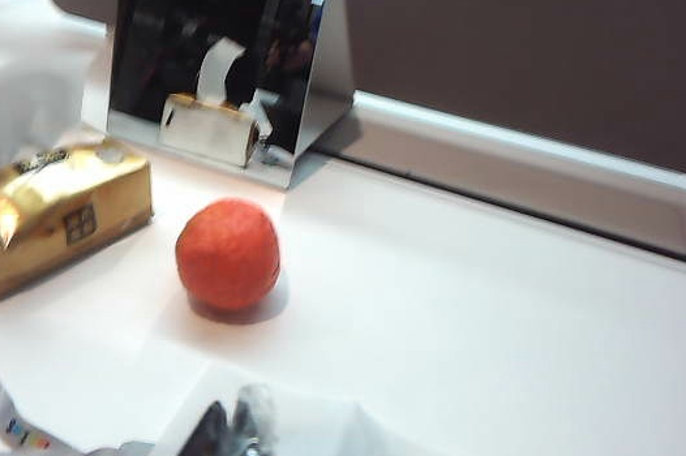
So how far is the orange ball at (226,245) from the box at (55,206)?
124 mm

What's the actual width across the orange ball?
66 mm

